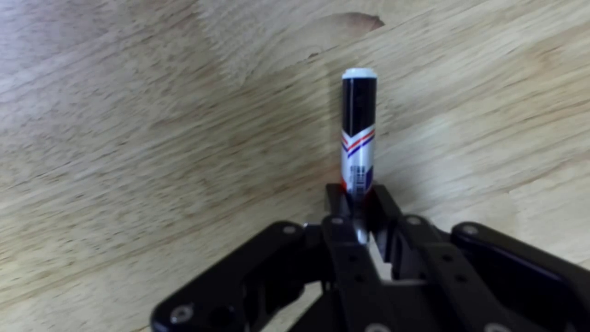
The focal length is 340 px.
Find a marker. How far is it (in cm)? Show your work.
Position in the image: (359, 77)
Endpoints: (357, 201), (359, 68)
Size in the image = sqrt((359 - 357)^2 + (201 - 68)^2) = 133 px
True size ≈ 6.1 cm
Distance from the camera = focal length * true size / size in the image = 340 * 6.1 / 133 = 15.6 cm
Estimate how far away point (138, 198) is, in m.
0.178
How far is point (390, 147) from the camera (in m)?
0.174
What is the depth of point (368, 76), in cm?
15.1
